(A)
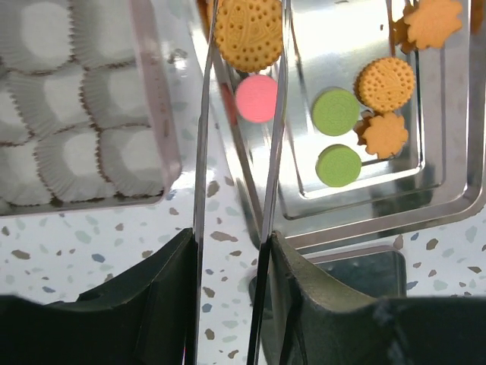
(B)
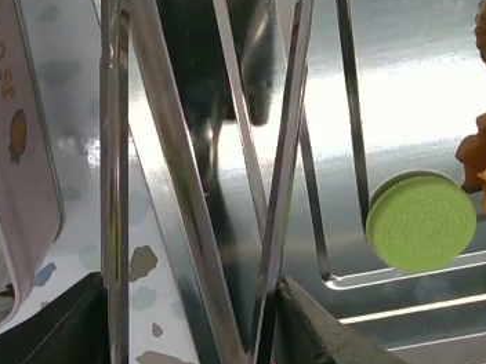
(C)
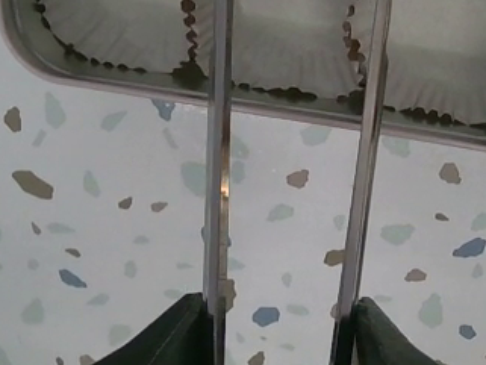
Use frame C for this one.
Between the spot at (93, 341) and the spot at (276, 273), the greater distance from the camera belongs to the spot at (93, 341).
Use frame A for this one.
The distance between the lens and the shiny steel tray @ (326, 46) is 26.7 centimetres.
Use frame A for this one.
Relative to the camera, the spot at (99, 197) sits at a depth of 29.0 centimetres.
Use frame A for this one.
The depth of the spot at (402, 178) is 31.4 centimetres.
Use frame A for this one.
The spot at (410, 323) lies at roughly 3.2 centimetres from the camera.
